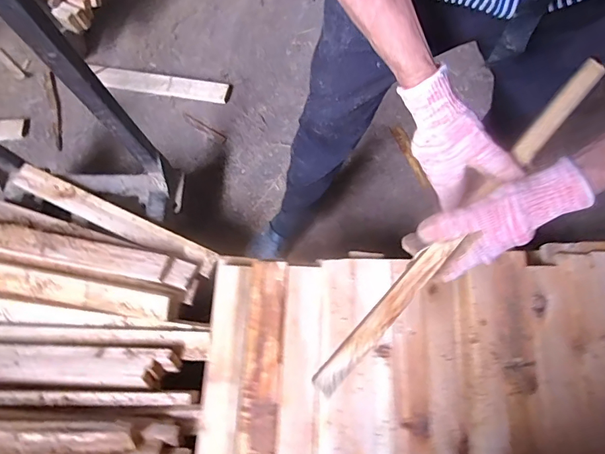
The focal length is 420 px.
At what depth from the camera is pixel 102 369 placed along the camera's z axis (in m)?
0.78

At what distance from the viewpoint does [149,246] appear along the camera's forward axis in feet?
2.98

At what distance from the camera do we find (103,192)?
3.258 feet

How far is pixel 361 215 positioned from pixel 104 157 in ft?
2.45

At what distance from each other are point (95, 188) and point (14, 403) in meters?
0.46

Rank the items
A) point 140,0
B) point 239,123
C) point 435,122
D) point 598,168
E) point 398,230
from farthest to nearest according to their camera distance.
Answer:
point 140,0
point 239,123
point 398,230
point 435,122
point 598,168

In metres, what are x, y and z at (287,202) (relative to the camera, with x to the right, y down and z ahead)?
(-0.031, -0.053, 0.941)

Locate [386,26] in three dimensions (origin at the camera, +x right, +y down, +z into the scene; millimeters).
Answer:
(77, -183, 390)

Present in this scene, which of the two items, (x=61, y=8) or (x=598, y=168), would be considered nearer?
(x=598, y=168)

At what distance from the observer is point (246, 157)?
1176 mm

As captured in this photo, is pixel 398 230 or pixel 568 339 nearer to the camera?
pixel 568 339

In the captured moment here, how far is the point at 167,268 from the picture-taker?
0.86 m

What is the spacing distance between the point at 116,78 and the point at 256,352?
39.78 inches

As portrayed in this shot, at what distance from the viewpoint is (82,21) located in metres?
1.13

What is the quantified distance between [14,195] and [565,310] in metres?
1.12

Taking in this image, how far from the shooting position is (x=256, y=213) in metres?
1.12

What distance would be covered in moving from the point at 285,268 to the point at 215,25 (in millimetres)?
992

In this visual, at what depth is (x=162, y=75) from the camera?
126.7 centimetres

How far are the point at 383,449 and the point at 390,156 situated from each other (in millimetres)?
796

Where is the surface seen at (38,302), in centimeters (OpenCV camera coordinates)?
(-52.4, 15.1, 87.1)

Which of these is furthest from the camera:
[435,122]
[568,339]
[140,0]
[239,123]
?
[140,0]

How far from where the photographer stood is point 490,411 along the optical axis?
56.2 cm
